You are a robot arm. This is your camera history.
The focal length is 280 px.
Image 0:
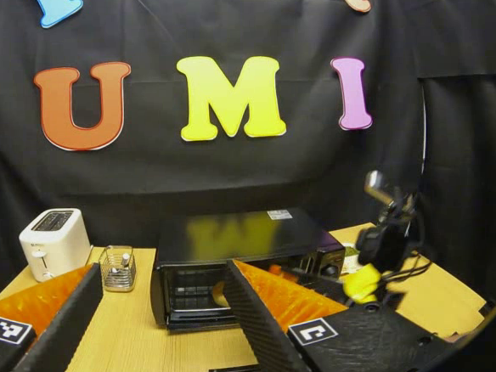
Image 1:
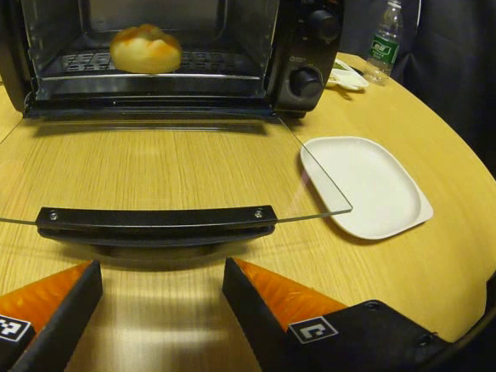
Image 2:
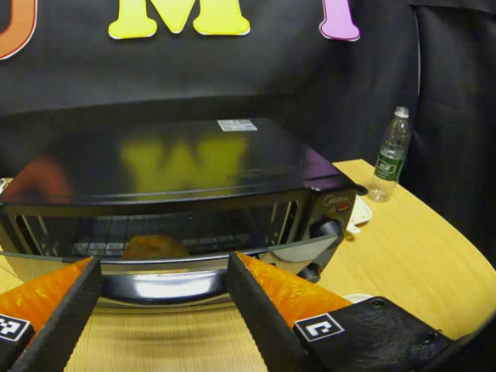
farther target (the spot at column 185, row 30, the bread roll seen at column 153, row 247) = the spot at column 185, row 30
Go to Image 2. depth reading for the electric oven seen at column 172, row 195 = 7.5 inches
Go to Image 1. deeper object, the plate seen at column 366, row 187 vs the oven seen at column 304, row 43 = the plate
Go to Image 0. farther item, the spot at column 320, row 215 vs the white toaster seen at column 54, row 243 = the spot at column 320, row 215
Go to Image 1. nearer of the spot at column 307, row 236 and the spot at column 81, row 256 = the spot at column 81, row 256
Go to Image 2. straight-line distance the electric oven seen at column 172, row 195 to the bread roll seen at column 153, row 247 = 3.7 inches
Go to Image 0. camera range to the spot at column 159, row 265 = 14.7 inches
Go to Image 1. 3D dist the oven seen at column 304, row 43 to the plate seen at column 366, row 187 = 6.6 inches
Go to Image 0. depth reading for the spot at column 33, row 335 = 2.2 inches
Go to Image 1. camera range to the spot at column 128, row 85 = 8.9 inches
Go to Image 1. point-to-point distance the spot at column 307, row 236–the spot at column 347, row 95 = 12.0 inches
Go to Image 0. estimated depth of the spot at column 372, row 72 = 33.9 inches
